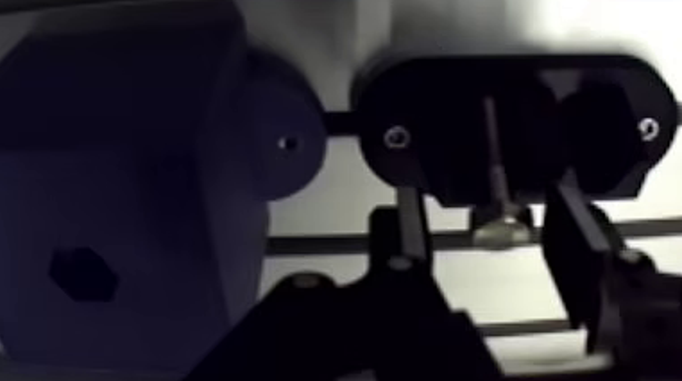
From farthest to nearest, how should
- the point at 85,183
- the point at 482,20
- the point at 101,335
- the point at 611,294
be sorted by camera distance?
the point at 482,20 → the point at 101,335 → the point at 85,183 → the point at 611,294

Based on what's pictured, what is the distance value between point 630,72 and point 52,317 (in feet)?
0.60

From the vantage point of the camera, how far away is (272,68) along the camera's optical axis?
20.6 cm

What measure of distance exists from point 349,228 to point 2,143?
0.13m

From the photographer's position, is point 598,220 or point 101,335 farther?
point 101,335

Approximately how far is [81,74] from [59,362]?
8.3 cm

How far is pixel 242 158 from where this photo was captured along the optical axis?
7.53 inches

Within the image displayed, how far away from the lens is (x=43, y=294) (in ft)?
0.55

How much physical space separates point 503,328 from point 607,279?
0.512 feet

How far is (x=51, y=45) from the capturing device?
192mm

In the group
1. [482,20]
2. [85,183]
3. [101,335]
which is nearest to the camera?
[85,183]

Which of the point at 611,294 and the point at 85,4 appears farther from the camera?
the point at 85,4

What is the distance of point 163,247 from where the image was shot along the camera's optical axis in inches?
6.20

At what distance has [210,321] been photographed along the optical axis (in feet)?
0.56

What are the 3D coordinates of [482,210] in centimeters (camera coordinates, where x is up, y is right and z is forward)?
(-0.5, 3.7, 17.6)

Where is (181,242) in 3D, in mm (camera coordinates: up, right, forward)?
(-12, -37, 156)

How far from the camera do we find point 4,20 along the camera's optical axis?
0.651 feet

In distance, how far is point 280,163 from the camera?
0.707 feet

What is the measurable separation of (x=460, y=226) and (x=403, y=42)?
0.07 metres

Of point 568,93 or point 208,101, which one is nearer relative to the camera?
point 208,101

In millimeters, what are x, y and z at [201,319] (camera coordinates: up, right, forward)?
(-33, -36, 171)

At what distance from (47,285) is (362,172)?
0.11m

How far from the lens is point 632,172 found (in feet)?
0.60
